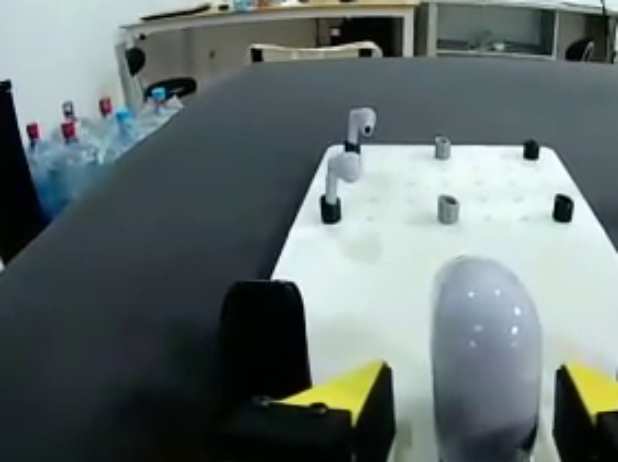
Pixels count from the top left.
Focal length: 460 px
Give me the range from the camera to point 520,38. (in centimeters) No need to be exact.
The camera is separated from point 520,38 by 229 cm.
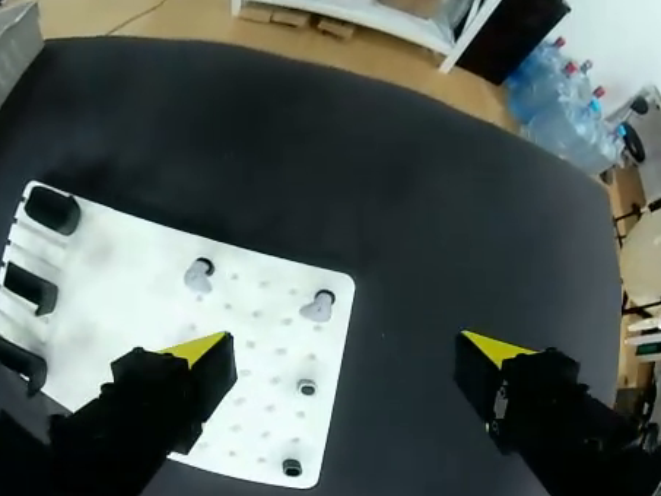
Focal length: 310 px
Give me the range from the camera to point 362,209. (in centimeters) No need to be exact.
The camera is separated from point 362,209 by 23 cm.
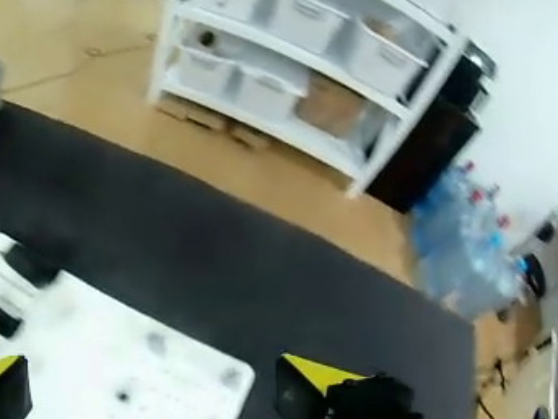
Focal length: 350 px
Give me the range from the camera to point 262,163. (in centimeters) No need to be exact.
The camera is separated from point 262,163 by 168 cm.
